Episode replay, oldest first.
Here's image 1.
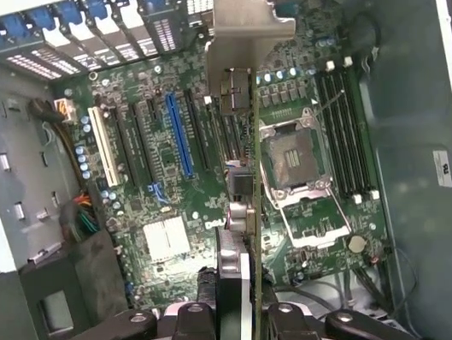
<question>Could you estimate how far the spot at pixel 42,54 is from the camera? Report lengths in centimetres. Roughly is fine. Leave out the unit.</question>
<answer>28</answer>
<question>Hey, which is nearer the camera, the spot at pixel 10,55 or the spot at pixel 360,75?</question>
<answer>spot at pixel 10,55</answer>
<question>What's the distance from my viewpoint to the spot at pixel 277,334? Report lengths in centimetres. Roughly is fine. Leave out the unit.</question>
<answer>9</answer>
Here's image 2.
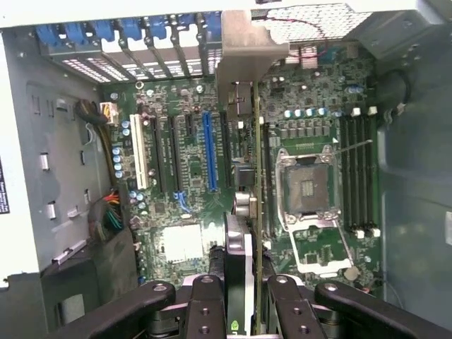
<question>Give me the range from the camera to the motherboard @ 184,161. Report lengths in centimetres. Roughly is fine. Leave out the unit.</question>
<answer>33</answer>
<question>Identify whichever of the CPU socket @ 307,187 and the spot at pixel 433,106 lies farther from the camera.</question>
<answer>CPU socket @ 307,187</answer>
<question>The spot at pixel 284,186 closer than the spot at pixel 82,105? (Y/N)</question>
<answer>N</answer>
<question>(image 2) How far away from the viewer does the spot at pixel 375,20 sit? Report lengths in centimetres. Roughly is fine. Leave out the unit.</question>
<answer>24</answer>
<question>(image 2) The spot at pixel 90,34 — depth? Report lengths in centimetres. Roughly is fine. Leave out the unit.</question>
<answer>21</answer>
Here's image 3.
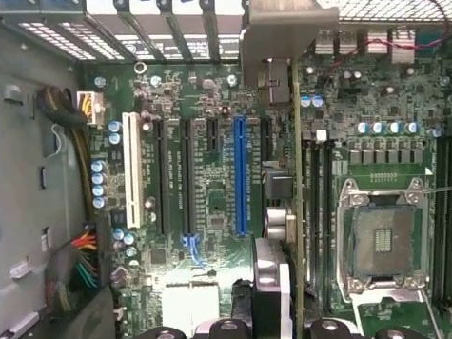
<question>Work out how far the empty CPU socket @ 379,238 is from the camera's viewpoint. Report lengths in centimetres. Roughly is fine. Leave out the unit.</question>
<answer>30</answer>
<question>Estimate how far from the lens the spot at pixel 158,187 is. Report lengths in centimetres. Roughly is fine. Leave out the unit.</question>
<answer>29</answer>
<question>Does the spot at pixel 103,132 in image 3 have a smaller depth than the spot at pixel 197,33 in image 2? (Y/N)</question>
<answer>N</answer>
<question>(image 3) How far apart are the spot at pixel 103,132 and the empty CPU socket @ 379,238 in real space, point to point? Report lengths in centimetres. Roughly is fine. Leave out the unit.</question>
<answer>24</answer>
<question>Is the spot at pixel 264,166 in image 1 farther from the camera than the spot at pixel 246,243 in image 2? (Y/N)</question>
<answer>Y</answer>
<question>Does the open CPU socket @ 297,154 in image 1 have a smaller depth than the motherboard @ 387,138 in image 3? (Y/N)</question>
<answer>N</answer>
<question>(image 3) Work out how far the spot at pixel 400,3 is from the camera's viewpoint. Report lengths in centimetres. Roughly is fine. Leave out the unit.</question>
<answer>22</answer>
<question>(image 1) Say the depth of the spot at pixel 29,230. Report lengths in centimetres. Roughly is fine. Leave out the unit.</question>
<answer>25</answer>
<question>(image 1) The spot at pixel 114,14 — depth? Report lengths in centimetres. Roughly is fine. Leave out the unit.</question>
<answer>26</answer>
